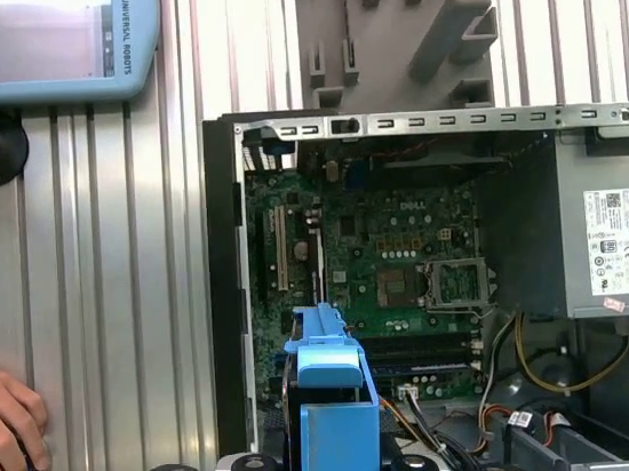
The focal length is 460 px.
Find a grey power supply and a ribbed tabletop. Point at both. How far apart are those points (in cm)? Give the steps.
Grey power supply: at (610, 225), depth ~ 33.2 cm
Ribbed tabletop: at (105, 321), depth ~ 48.7 cm
Gap across the image ~ 44.7 cm
Depth gap = 48.7 - 33.2 = 15.5 cm
Distance = sqrt(gap across the image**2 + depth gap**2) = sqrt(44.7**2 + 15.5**2) = 47.3 cm
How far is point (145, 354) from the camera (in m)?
0.486
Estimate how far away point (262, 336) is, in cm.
46.6
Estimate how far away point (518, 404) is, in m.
0.467
